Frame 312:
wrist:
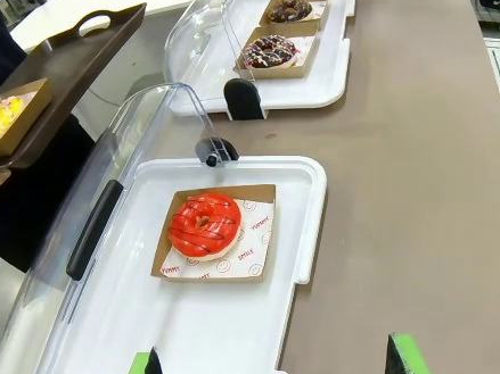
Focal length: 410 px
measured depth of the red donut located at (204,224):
0.50 metres.
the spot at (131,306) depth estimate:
0.49 metres.
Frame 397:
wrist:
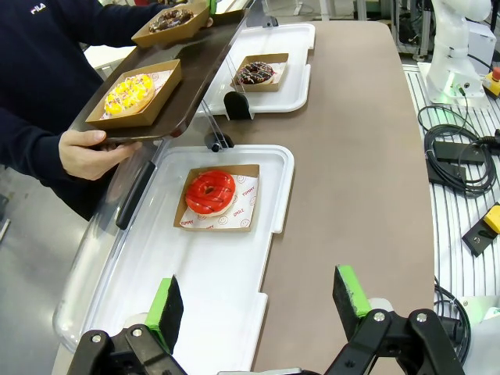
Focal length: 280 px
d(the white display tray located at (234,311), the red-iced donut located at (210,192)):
0.21 metres.
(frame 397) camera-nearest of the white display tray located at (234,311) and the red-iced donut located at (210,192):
The white display tray.
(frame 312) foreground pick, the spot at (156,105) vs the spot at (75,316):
The spot at (156,105).
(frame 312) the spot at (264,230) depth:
0.50 metres.
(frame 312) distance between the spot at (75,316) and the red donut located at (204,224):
0.22 metres.
